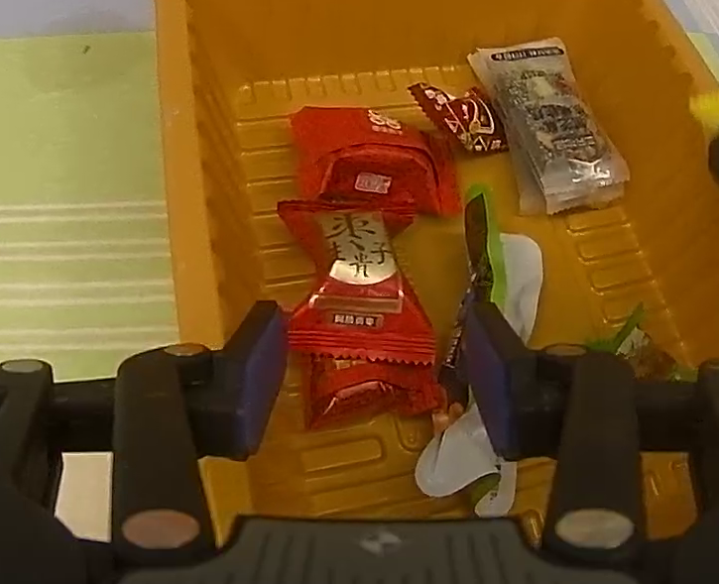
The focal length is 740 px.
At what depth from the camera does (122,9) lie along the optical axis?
0.337 meters

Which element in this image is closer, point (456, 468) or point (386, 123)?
point (456, 468)

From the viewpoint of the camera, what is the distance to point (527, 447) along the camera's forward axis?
100 millimetres

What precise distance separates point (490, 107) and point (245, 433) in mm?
242

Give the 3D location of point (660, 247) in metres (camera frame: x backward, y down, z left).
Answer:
(-0.291, -0.015, -0.125)

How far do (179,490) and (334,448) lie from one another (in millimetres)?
182

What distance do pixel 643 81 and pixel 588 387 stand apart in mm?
240

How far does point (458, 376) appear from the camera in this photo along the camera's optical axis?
242 millimetres

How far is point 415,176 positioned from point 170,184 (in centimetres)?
10.4

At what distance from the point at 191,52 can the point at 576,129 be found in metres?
0.163

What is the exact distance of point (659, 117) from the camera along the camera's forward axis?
0.285 metres

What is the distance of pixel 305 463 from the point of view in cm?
24.7

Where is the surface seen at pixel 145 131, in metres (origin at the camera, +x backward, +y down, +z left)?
(-0.305, -0.067, 0.093)

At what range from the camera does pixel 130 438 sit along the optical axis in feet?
0.268

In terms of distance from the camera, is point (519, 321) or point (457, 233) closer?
point (519, 321)

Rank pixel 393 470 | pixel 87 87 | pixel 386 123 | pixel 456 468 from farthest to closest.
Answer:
pixel 87 87, pixel 386 123, pixel 393 470, pixel 456 468

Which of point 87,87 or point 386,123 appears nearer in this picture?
point 386,123

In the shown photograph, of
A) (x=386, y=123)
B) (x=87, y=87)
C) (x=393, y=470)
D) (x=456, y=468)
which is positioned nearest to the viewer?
(x=456, y=468)

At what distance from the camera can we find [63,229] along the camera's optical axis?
280mm

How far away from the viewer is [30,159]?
0.958ft

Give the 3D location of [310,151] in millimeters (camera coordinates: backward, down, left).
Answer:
(-282, -54, 19)

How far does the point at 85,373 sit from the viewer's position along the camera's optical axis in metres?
0.256

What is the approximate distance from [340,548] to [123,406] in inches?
1.52
